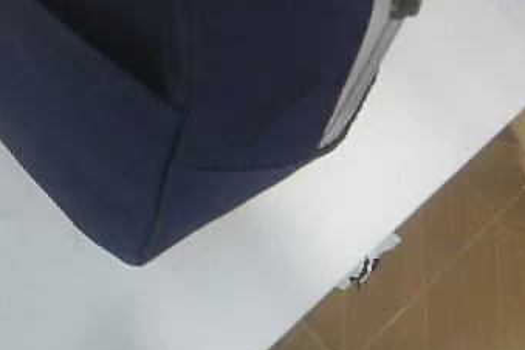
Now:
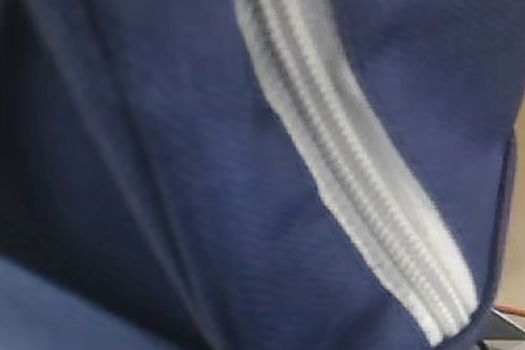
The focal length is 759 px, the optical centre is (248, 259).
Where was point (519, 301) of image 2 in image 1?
out of view
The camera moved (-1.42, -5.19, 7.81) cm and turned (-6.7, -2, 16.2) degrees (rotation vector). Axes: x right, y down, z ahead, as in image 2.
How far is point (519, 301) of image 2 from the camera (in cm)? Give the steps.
Match in image 1: out of view, so can't triangulate
Depth by eye ≈ 112.6 cm
